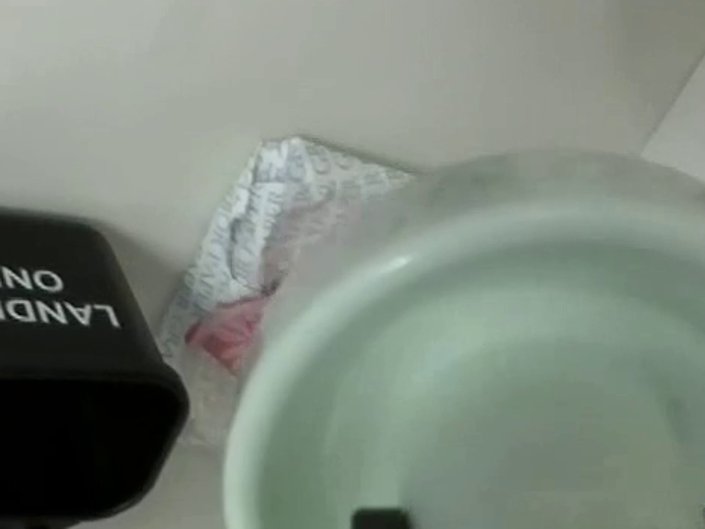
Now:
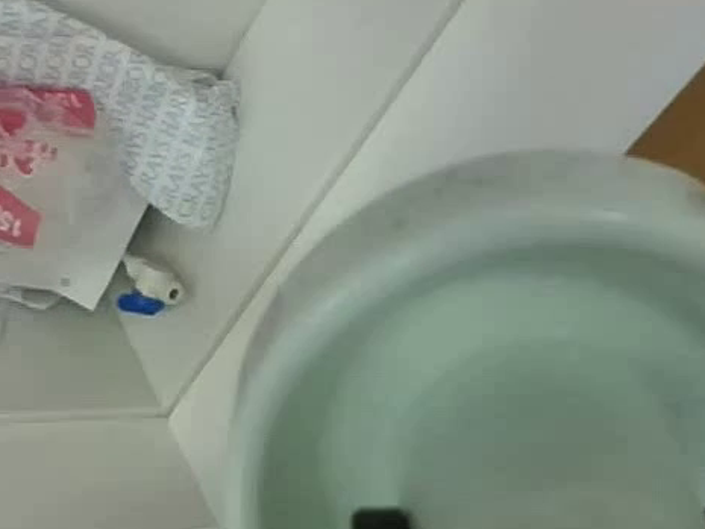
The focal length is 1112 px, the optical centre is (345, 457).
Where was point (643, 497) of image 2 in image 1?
moved
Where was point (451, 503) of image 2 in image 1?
moved
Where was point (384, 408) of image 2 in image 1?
moved
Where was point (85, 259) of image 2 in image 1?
hidden
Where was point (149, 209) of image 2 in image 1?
hidden
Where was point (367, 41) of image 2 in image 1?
out of view
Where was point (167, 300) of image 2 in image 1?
hidden
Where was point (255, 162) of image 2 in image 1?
hidden
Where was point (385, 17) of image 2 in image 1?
out of view
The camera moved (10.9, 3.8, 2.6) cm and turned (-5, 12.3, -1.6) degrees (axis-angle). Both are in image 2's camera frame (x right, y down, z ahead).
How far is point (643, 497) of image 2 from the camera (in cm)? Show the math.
Same point in image 1: it moved, so can't triangulate
Estimated depth ≈ 15.0 cm
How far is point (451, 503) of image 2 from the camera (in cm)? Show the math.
Same point in image 1: it moved, so can't triangulate
Estimated depth ≈ 15.4 cm
